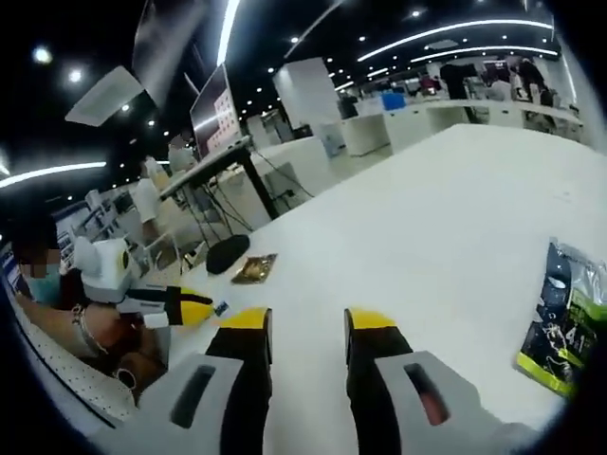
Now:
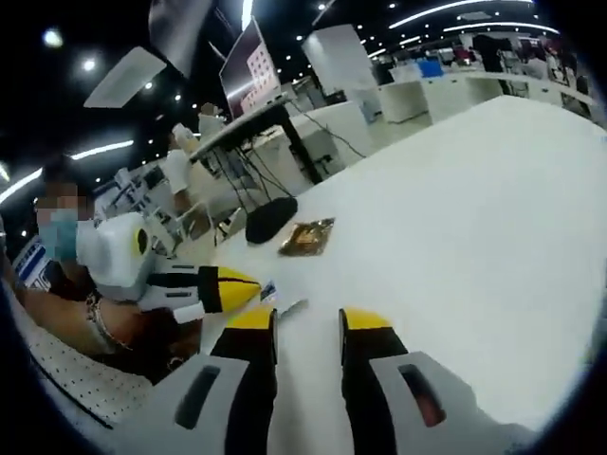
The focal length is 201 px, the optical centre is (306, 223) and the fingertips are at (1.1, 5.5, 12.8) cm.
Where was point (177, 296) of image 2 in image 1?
[149, 306]
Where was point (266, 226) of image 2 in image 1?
[223, 258]
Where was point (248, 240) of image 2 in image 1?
[208, 270]
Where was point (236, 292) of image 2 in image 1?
[196, 309]
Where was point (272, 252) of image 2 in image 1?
[227, 281]
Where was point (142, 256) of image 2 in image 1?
[125, 270]
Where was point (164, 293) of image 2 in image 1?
[139, 302]
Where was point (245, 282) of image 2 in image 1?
[203, 302]
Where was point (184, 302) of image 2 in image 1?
[154, 311]
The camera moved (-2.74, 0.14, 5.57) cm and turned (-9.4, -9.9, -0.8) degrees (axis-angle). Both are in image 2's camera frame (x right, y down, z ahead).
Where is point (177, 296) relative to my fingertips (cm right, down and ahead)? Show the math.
In image 1: (149, 306)
Lens distortion: too large to triangulate
Estimated depth ≈ 15.5 cm
Right of the camera ≈ -12.4 cm
Down from the camera ≈ 7.0 cm
From the fingertips = (right, down, depth) - fingertips = (-12.4, 7.0, 15.5) - (1.1, 5.5, 12.8) = (-13.5, 1.5, 2.7) cm
Is that point where the fingertips would close? no
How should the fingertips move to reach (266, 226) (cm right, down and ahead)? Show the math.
In image 1: (223, 258)
Lens distortion: small
Corrected for the turn = (223, 258) rotated by (9.4, 9.9, 0.8) degrees = (262, 223)
Disparity in x = 262 - 266 = -4 px, too small to triangulate
Estimated depth ≈ 29.4 cm
Right of the camera ≈ -6.0 cm
Down from the camera ≈ 0.4 cm
From the fingertips = (right, down, depth) - fingertips = (-6.0, 0.4, 29.4) - (1.1, 5.5, 12.8) = (-7.1, -5.1, 16.6) cm
Is that point where the fingertips would close? no
